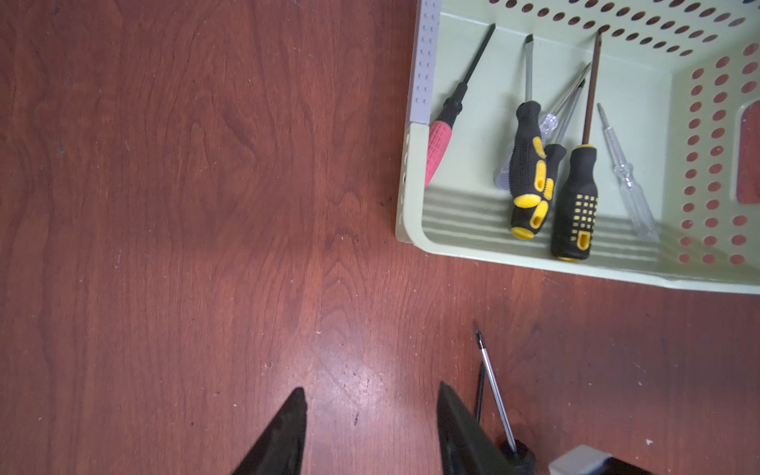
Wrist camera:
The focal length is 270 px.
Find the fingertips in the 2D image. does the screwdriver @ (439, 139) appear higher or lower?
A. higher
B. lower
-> A. higher
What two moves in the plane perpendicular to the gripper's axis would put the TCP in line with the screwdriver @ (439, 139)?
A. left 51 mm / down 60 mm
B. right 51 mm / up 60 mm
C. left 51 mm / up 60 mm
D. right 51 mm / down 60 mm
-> B. right 51 mm / up 60 mm
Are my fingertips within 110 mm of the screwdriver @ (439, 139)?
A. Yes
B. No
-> B. No
